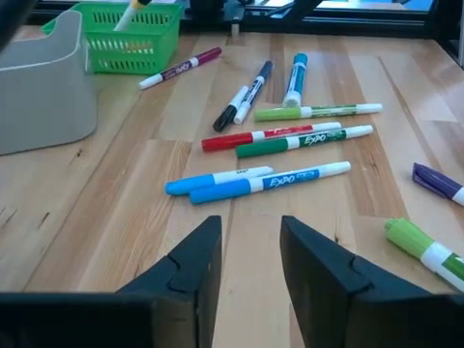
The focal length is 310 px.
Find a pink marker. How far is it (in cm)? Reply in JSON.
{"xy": [197, 61], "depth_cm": 42.1}
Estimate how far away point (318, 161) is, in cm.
28.2
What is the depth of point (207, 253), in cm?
7.6
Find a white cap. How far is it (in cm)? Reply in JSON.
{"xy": [152, 80], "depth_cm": 38.1}
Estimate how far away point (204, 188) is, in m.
0.246
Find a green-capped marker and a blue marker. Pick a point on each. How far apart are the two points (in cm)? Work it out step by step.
Green-capped marker: at (442, 261), depth ≈ 19.0 cm
Blue marker: at (240, 188), depth ≈ 24.6 cm
Gap in the image plane ≈ 12.9 cm
Depth gap = 24.6 - 19.0 = 5.6 cm
Straight-line distance = sqrt(gap in the image plane^2 + depth gap^2) = sqrt(12.9^2 + 5.6^2) = 14.1 cm
